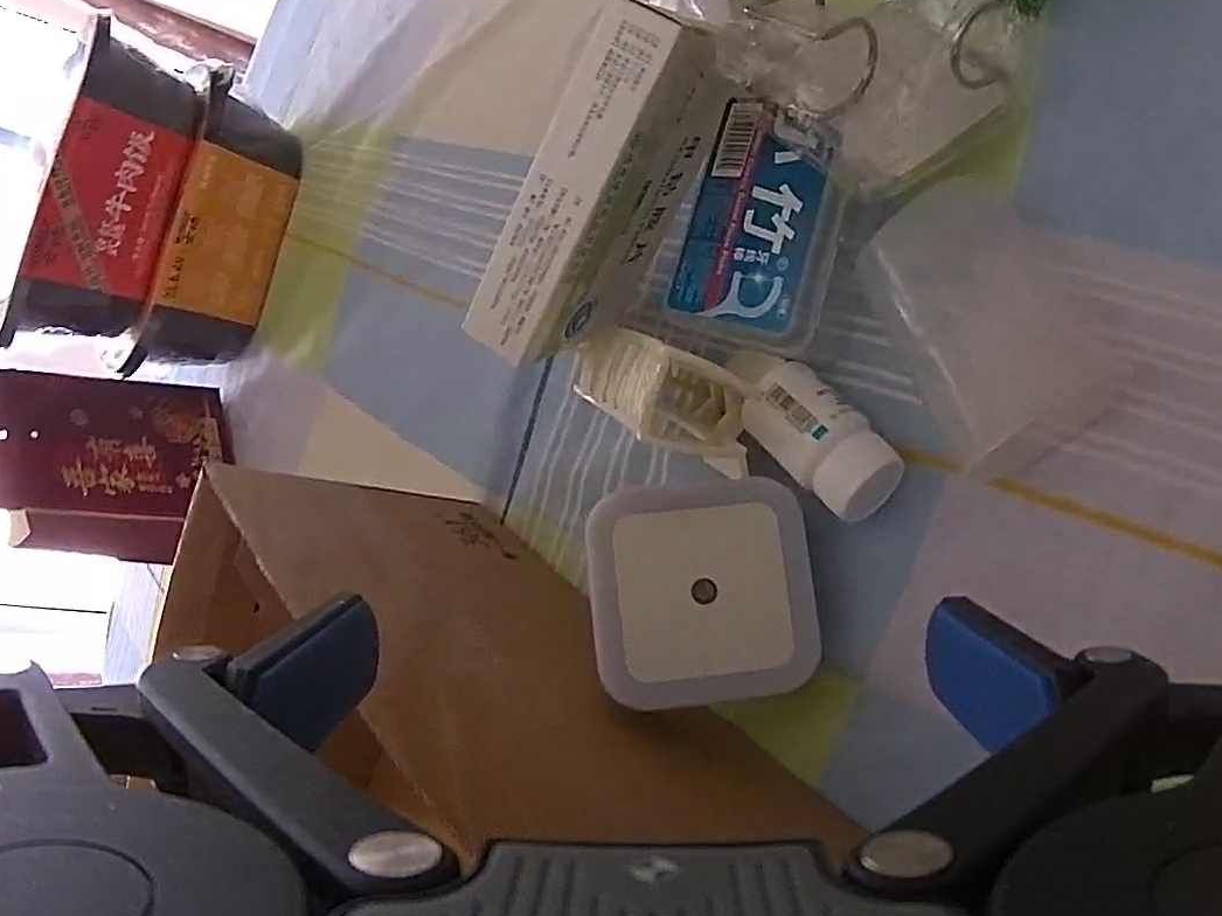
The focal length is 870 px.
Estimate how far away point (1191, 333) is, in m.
0.20
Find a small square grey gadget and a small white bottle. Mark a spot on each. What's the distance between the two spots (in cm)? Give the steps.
Small square grey gadget: pixel (700, 578), depth ≈ 23.8 cm
Small white bottle: pixel (823, 442), depth ≈ 23.6 cm
Offset across the image ≈ 5.1 cm
Depth offset = 23.8 − 23.6 = 0.2 cm
Distance = √(offset across the image² + depth offset²) = √(5.1² + 0.2²) = 5.1 cm
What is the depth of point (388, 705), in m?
0.18
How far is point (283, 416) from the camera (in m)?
0.48
